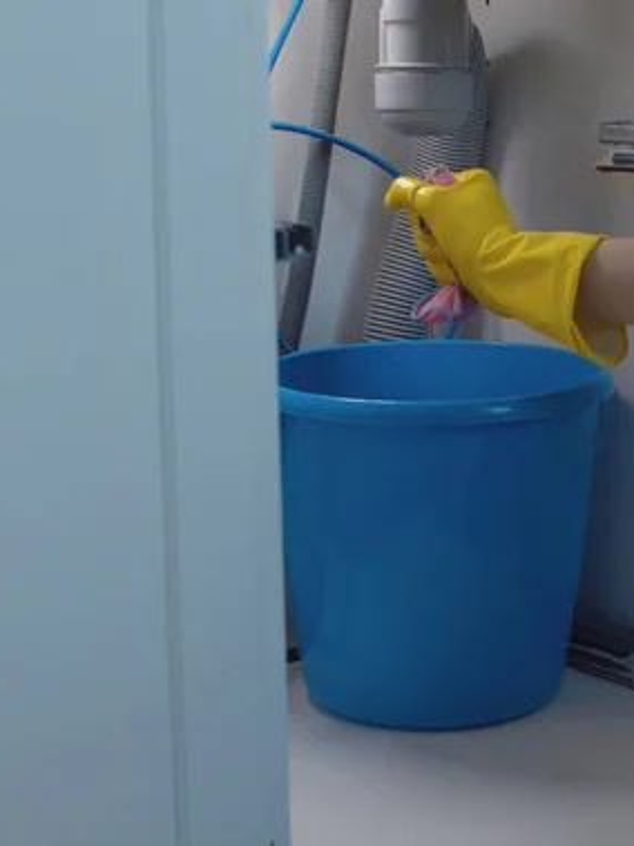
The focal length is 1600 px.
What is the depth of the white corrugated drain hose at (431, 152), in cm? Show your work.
Endpoints: (478, 29), (387, 340)
True span ≈ 34.6 cm
Span in the image = √((478 − 387)² + (340 − 29)²) = 324 px
Depth = focal length × true span / span in the image = 1600 × 34.6 / 324 = 170.9 cm
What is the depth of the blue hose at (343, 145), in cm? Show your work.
Endpoints: (271, 120), (401, 173)
True span ≈ 14.6 cm
Span in the image = √((401 − 271)² + (173 − 120)²) = 140 px
Depth = focal length × true span / span in the image = 1600 × 14.6 / 140 = 166.9 cm
